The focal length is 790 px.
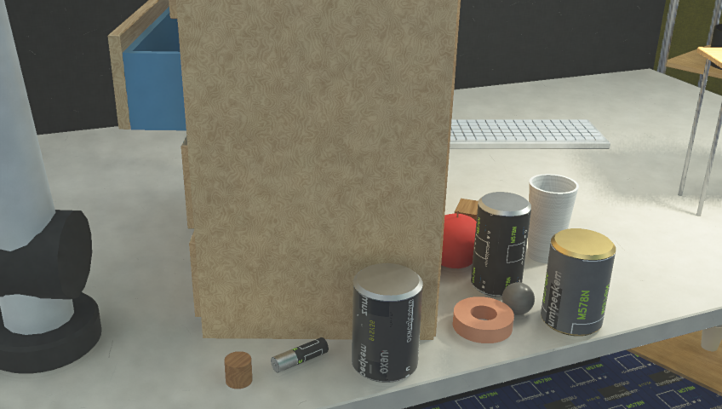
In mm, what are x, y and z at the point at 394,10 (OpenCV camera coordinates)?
(32, -186, 758)

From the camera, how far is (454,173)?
1.375m

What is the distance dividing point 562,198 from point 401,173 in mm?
307

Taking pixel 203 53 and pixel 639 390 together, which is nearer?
pixel 203 53

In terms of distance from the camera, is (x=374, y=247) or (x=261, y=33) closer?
(x=261, y=33)

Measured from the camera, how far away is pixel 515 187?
132.4 centimetres

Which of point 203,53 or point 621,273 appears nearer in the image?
point 203,53

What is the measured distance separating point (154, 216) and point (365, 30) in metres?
0.571

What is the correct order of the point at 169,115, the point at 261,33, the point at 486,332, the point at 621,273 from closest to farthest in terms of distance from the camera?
1. the point at 261,33
2. the point at 169,115
3. the point at 486,332
4. the point at 621,273

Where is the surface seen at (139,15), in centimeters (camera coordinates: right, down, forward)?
(-24.4, -20.7, 86.6)

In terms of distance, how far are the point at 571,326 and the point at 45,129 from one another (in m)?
1.065

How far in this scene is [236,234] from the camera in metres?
0.860

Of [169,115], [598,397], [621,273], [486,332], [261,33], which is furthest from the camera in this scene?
[598,397]

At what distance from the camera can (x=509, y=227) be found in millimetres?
964

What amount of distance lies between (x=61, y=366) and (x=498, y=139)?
906 mm

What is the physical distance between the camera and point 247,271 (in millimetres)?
880

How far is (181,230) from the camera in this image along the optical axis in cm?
116.0

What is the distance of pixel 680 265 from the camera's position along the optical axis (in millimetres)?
1096

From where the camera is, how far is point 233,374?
82.8cm

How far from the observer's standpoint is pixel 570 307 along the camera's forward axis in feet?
3.012

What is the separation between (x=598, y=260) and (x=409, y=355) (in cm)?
24.1

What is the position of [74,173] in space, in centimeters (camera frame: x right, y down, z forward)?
(-48.7, -5.3, 134.2)

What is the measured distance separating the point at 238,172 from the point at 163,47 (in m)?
0.220
